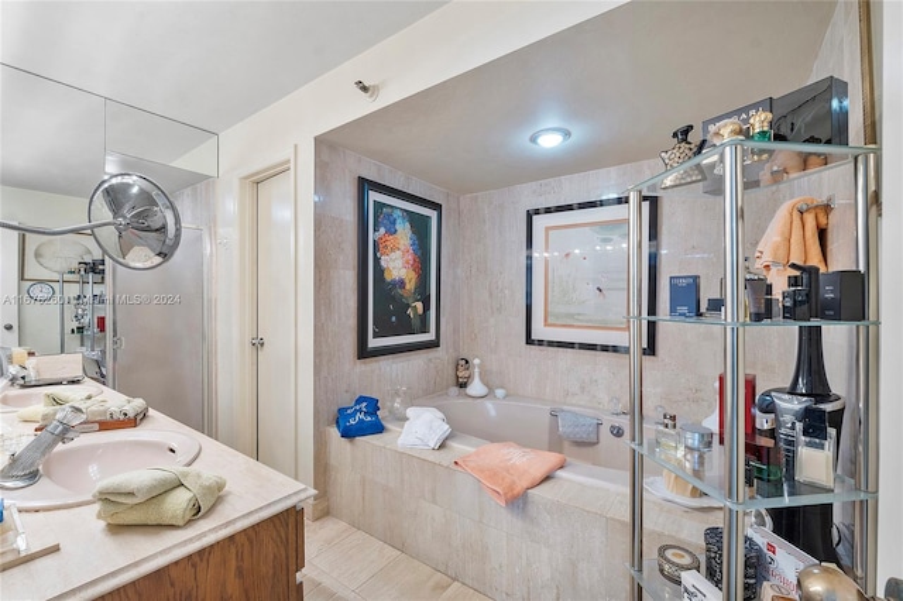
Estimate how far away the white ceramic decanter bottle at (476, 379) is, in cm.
295.3
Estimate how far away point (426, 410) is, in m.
2.146
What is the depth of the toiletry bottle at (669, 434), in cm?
104.0
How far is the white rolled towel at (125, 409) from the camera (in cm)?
135.3
